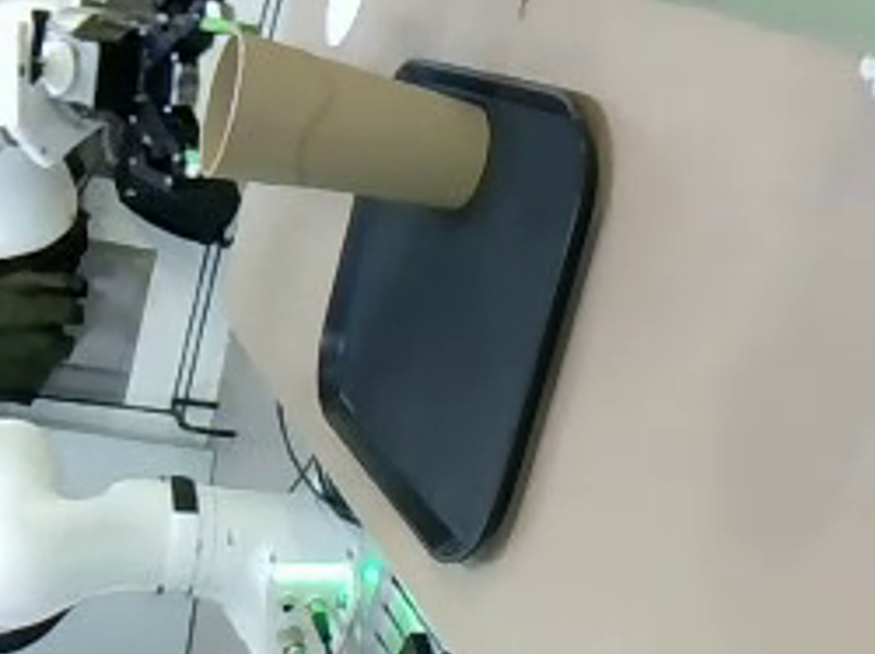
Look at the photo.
Is the tan cup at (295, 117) narrow enough to fit between fingers with a 0.1 m opening?
a. Yes
b. No
-> a. Yes
For the tan cup to end up horizontally centred in the image, which way sideways does it need to move?
a. left
b. right
-> b. right
